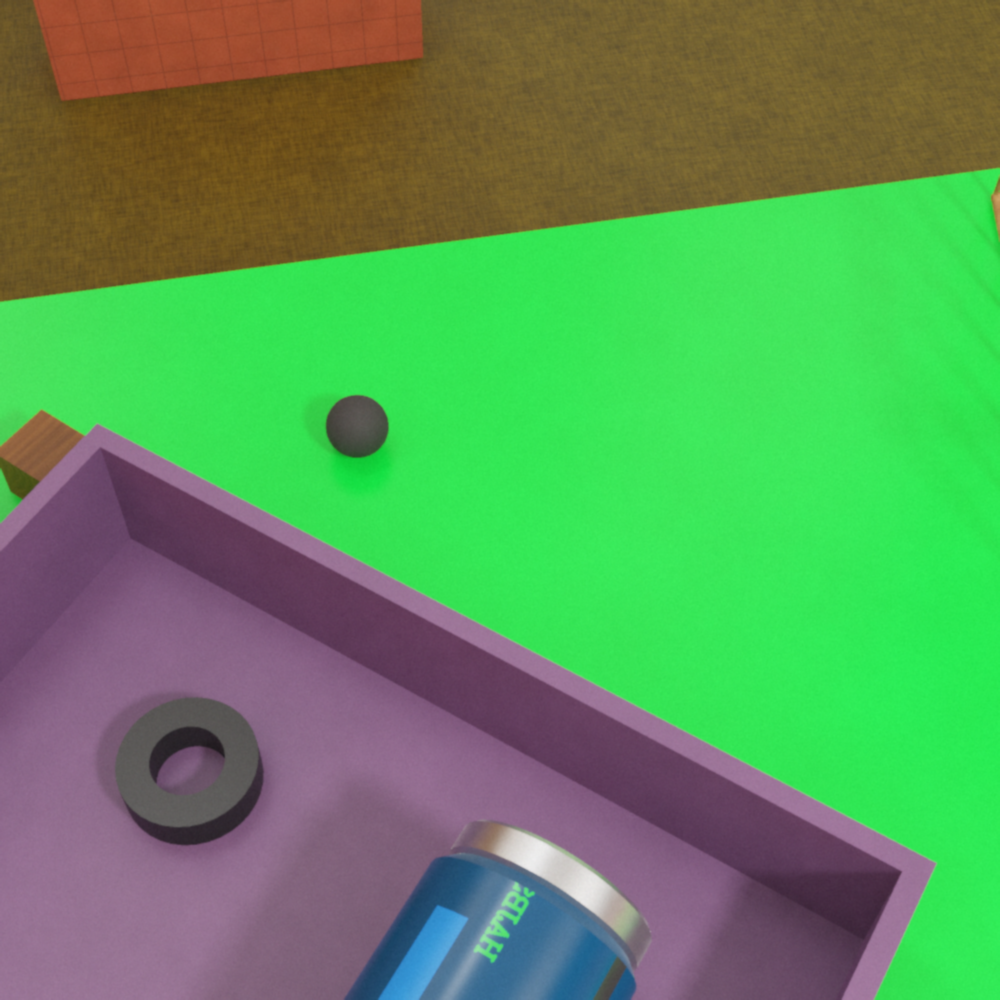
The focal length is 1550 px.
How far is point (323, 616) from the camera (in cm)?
68.9
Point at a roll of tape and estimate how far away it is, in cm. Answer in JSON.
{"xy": [205, 805], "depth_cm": 64.5}
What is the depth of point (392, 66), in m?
2.25
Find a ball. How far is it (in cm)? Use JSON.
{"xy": [357, 426], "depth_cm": 75.4}
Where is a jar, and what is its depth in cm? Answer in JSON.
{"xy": [508, 927], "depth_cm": 52.5}
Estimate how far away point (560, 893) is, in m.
0.54
